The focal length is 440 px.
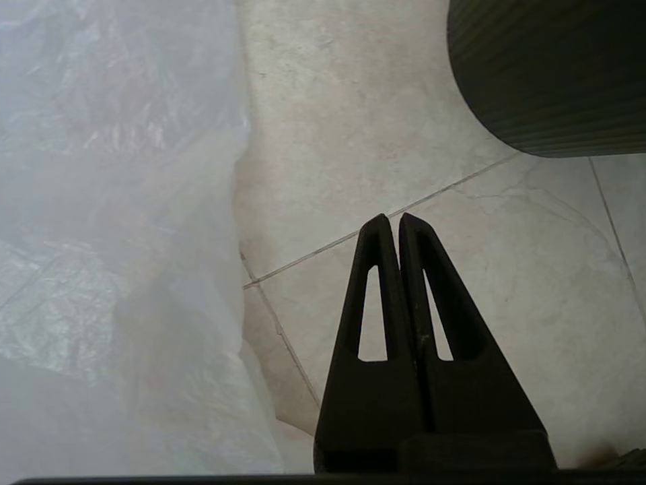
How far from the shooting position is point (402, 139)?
1.230ft

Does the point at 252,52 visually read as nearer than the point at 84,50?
No

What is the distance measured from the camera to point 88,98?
23.3cm

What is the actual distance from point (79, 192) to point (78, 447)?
13.3 centimetres

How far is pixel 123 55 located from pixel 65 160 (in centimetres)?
6.6

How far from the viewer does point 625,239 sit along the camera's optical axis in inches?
16.30

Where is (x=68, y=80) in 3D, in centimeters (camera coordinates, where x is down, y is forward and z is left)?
(-7.9, 22.6, 12.4)

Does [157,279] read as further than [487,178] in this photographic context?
No

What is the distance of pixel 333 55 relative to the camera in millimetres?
364

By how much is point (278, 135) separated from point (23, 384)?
0.773 feet

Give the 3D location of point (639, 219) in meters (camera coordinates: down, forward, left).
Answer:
(-0.023, 0.414, -0.316)

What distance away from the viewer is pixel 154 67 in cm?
26.1

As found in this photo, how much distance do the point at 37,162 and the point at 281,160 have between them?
179 mm

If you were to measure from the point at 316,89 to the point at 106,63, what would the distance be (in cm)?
16.7

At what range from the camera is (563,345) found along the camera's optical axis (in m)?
0.42

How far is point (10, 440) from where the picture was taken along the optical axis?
226 mm

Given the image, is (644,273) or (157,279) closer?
(157,279)

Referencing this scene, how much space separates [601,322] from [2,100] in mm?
495

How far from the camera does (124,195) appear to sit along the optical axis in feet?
0.81

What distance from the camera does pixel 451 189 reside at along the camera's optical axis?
0.38 meters

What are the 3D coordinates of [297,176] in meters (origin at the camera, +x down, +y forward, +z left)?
(-0.054, 0.366, 0.021)
